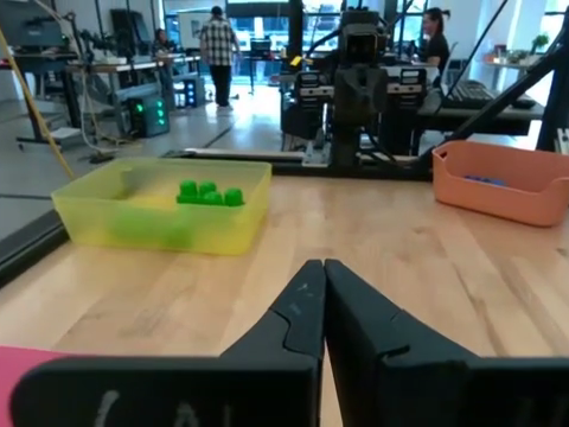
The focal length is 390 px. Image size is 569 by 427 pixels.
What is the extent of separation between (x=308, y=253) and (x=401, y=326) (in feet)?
1.33

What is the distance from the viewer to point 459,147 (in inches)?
26.45

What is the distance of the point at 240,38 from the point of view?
4.57 m

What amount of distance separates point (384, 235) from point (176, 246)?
27.2 centimetres

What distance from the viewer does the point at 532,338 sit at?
33.2cm

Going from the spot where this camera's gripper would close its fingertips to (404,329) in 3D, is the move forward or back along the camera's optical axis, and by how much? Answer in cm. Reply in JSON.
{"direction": "back", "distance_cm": 4.3}

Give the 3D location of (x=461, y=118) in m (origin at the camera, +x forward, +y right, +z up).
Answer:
(1.040, 0.483, 0.260)

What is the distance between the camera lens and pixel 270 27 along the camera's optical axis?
14.854ft

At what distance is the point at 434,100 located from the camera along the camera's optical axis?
3.666 feet

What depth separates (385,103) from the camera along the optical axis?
0.53m

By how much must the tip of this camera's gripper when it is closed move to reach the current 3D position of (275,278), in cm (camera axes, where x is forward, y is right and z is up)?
(31.4, -2.1, -5.1)

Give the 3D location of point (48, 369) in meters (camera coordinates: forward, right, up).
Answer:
(0.036, -0.022, -0.015)

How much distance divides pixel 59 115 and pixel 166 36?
5.724 ft

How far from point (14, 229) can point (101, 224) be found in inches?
102.93

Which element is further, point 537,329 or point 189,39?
point 189,39

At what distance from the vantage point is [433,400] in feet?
0.14

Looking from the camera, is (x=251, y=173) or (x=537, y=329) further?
(x=251, y=173)

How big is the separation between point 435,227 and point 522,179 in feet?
0.71

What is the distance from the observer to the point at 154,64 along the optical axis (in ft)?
14.30

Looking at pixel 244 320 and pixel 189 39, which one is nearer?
pixel 244 320

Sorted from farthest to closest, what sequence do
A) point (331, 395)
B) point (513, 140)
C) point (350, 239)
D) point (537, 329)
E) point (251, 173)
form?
1. point (513, 140)
2. point (251, 173)
3. point (350, 239)
4. point (537, 329)
5. point (331, 395)

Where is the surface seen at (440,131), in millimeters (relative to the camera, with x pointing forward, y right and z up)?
(1080, 441, 232)

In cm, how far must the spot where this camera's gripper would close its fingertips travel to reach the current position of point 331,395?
20.6

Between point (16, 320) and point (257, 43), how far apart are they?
4.73m

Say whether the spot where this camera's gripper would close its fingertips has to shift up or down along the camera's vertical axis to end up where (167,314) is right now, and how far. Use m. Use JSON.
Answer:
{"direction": "down", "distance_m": 0.077}

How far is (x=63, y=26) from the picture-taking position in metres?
3.93

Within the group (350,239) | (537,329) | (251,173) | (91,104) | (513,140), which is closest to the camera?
(537,329)
